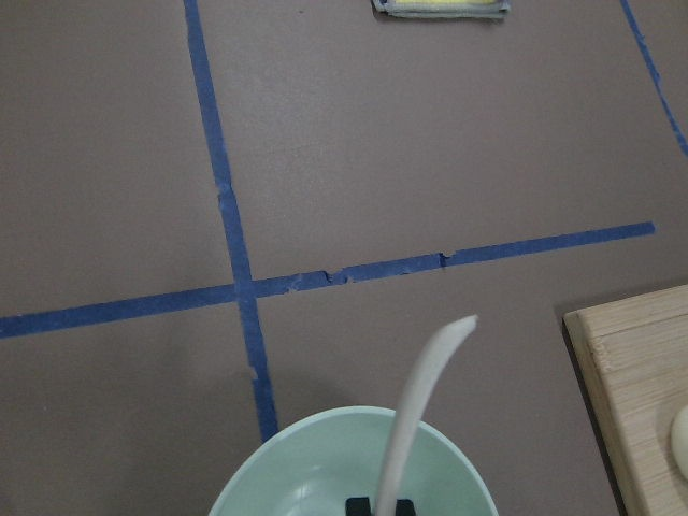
<question>how far apart the surface at (x=320, y=377) and the surface at (x=281, y=209)
Use m.</question>
<answer>From the surface at (x=320, y=377) to the surface at (x=281, y=209) it is 0.098 meters.</answer>
<question>How much distance separates the camera from the surface at (x=111, y=59) in m?</question>
<answer>The picture puts the surface at (x=111, y=59) at a depth of 0.283 meters.</answer>
<question>From the camera, how far is the surface at (x=281, y=209) in m?</question>
<answer>From where the picture was taken, the surface at (x=281, y=209) is about 0.289 meters away.</answer>
